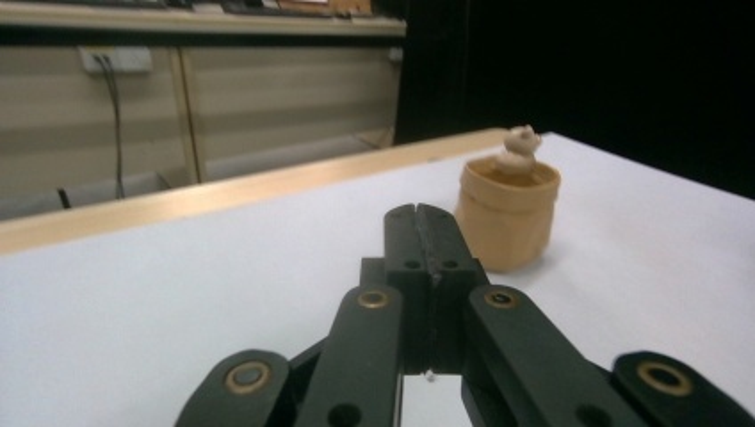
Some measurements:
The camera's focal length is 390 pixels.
<question>Does the cup at pixel (508, 214) measure less than 10 cm from side to side? (yes/no)</question>
<answer>yes</answer>
